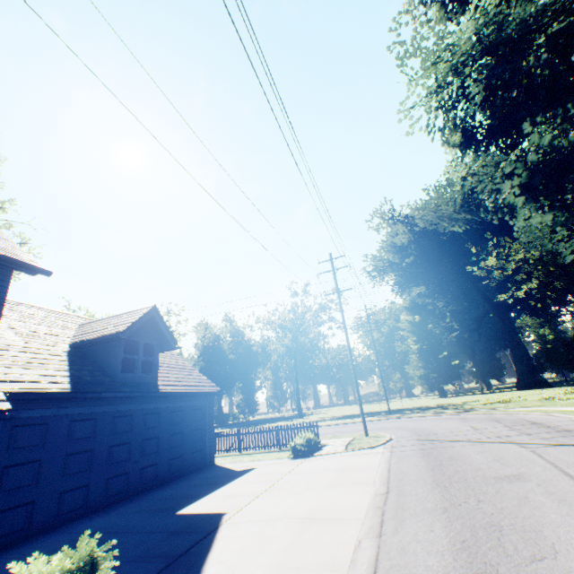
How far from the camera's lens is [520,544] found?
4180 mm

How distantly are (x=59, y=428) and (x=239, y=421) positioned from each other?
63.1 metres

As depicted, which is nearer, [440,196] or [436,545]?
[436,545]

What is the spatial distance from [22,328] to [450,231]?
49.7 metres

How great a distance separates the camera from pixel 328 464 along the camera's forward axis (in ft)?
35.5

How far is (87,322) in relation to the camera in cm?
1352

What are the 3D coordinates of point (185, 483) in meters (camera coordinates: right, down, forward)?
(-3.87, 7.49, 10.92)

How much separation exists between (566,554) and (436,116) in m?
24.7

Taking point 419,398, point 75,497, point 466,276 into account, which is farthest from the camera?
point 419,398

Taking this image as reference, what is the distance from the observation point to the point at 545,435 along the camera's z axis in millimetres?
11133

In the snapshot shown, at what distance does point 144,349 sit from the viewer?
12367mm

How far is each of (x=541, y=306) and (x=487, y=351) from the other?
22.4 m

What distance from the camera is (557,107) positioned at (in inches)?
664

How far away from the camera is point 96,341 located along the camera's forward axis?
35.0 feet

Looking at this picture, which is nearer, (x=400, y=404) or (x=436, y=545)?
(x=436, y=545)

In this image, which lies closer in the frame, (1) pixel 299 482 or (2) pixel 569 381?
(1) pixel 299 482

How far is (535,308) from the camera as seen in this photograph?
48.3 metres

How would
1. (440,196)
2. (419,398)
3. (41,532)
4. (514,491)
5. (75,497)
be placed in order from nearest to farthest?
(514,491), (41,532), (75,497), (440,196), (419,398)

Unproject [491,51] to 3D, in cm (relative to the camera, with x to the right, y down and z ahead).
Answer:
(1192, -1375, 1677)

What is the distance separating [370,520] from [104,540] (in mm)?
5899

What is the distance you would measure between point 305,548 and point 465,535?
261 cm

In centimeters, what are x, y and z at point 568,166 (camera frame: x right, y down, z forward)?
(1612, -692, 1645)

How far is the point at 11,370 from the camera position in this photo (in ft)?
26.1
